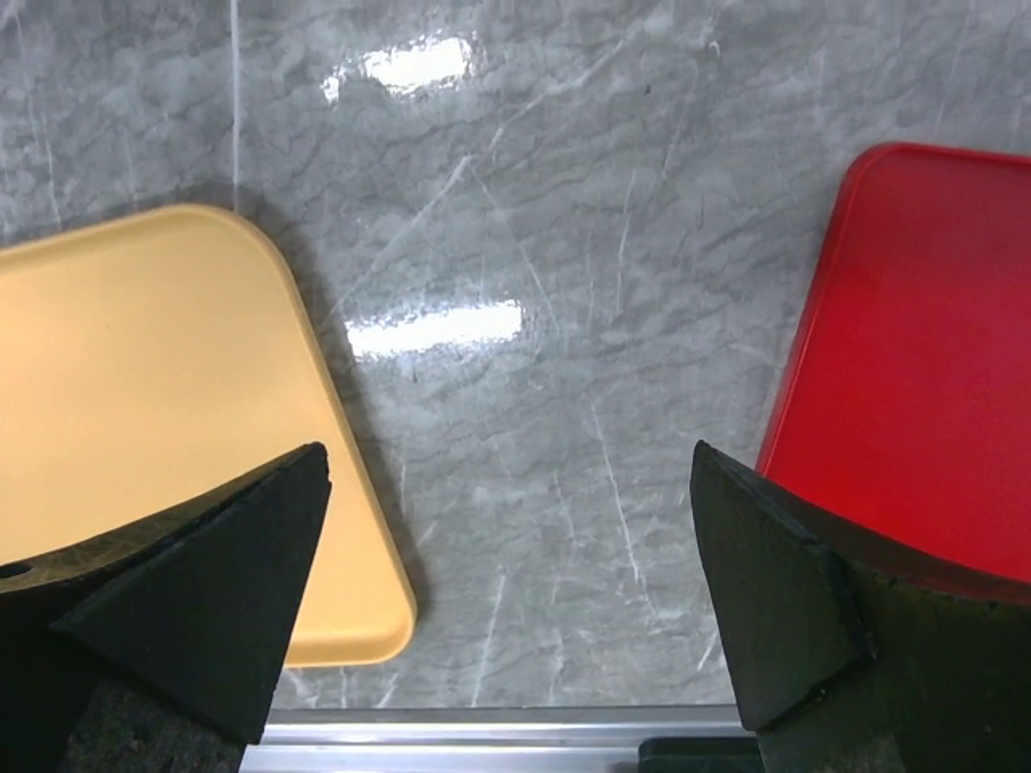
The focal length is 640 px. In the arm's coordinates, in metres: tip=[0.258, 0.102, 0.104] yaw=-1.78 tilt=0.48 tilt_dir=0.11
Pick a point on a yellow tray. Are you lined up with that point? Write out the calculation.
Yellow tray: at (163, 371)
Where the gripper would land: (557, 330)
Offset right in the image ≈ -0.166 m
Offset up in the image ≈ -0.025 m
Image right, in the arm's axes = (cos(yaw), sin(yaw)) = (cos(-1.78), sin(-1.78)) = (-0.208, -0.978)
Image up, in the arm's axes = (-sin(yaw), cos(yaw)) = (0.978, -0.208)
Move = offset right × image right + offset up × image up = -0.166 × (-0.208, -0.978) + (-0.025) × (0.978, -0.208) = (0.010, 0.168) m
New position = tip + move = (0.258, 0.102) + (0.010, 0.168) = (0.268, 0.270) m
Distance to move = √(0.010² + 0.168²) = 0.168 m
Lined up (within 0.02 m)? 0.168 ≥ 0.02, so no
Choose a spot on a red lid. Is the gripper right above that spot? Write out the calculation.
Red lid: at (899, 430)
Where the gripper would land: (557, 330)
Offset right in the image ≈ 0.126 m
Offset up in the image ≈ -0.031 m
Image right, in the arm's axes = (cos(yaw), sin(yaw)) = (cos(-1.78), sin(-1.78)) = (-0.208, -0.978)
Image up, in the arm's axes = (-sin(yaw), cos(yaw)) = (0.978, -0.208)
Move = offset right × image right + offset up × image up = 0.126 × (-0.208, -0.978) + (-0.031) × (0.978, -0.208) = (-0.057, -0.117) m
New position = tip + move = (0.258, 0.102) + (-0.057, -0.117) = (0.201, -0.015) m
Distance to move = √((-0.057)² + (-0.117)²) = 0.130 m
Lined up (within 0.02 m)? 0.130 ≥ 0.02, so no
